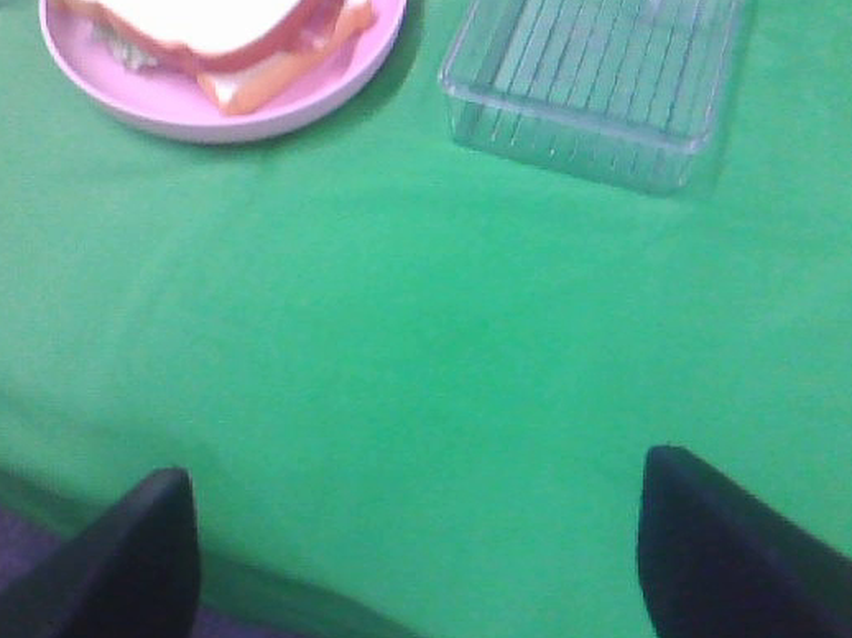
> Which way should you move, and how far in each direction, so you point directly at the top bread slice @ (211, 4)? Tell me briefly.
Move 9.7 cm left and 6.3 cm up.
